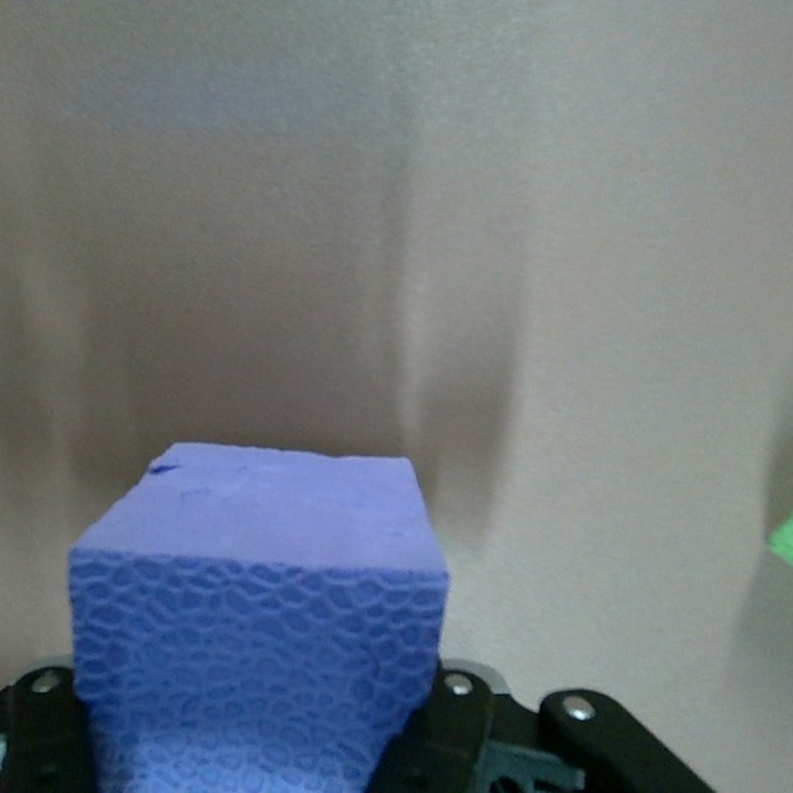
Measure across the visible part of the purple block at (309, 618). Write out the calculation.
True size ≈ 6.0 cm
Opposite edges: (73, 618), (441, 618)
Size in pixels = 441 - 73 = 368 px
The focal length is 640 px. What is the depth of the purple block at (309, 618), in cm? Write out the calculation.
Distance from the camera = focal length · true size / size in pixels = 640 · 6.0 / 368 = 10.4 cm
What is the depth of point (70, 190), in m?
0.152
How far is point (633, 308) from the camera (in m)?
0.154
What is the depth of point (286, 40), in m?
0.144
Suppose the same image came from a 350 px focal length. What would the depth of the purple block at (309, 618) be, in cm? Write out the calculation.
Distance from the camera = focal length · true size / size in pixels = 350 · 6.0 / 368 = 5.7 cm
